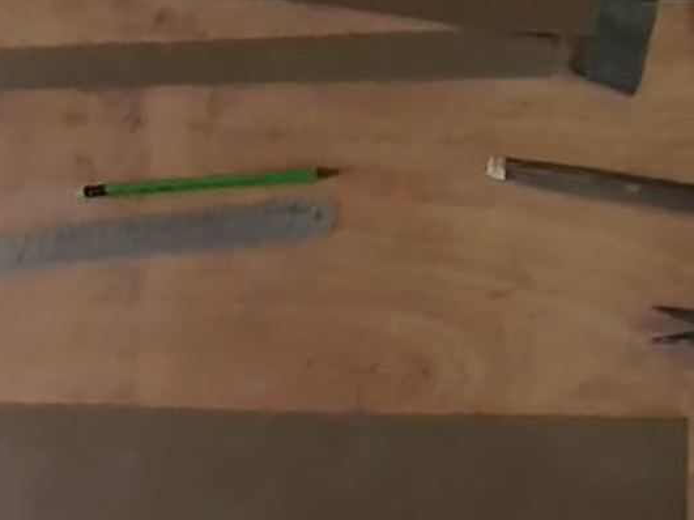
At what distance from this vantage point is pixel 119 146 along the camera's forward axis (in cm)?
61.2

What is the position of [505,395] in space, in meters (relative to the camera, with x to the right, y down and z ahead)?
(0.110, 0.094, 0.569)

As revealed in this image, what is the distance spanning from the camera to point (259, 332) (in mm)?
579

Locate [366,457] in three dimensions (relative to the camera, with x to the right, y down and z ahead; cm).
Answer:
(1.4, 13.6, 56.6)

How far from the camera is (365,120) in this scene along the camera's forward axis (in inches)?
23.96

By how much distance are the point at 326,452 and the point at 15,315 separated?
0.740ft

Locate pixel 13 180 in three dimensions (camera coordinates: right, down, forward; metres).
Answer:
(-0.223, -0.050, 0.615)

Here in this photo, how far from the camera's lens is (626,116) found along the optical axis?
599 millimetres

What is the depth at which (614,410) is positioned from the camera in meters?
0.562

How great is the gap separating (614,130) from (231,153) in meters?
0.267

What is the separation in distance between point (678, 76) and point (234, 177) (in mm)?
322

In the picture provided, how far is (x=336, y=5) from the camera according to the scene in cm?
62.0

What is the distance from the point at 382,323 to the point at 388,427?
0.072 m

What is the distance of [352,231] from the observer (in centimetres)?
59.2

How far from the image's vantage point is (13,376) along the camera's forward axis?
1.904 ft

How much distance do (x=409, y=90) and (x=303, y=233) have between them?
4.96 inches

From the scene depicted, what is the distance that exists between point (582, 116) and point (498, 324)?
0.520 ft

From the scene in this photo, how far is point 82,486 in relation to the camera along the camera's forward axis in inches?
22.20
